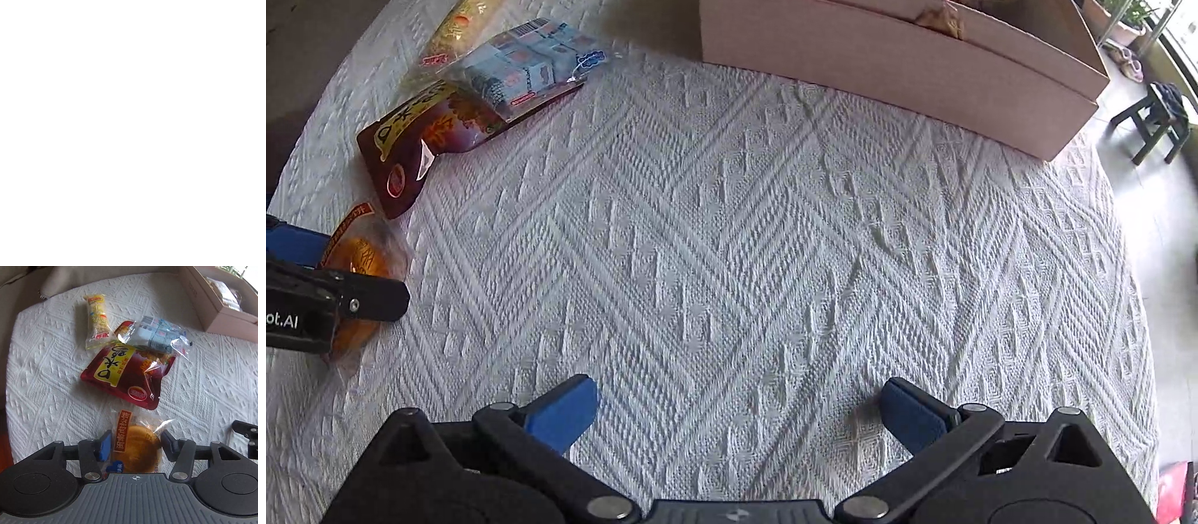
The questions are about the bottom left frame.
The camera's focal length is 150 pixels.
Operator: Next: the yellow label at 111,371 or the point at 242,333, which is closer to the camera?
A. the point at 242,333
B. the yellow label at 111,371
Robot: B.
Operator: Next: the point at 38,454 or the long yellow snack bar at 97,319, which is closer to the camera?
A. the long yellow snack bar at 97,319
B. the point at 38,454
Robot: B.
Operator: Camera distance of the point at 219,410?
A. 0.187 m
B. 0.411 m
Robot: A.
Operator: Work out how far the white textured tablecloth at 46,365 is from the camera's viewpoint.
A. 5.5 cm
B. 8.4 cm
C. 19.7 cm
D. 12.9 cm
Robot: C.
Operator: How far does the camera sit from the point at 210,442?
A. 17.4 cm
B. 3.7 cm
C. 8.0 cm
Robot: A.
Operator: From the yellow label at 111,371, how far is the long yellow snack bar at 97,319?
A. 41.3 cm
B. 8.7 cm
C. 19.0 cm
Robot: B.
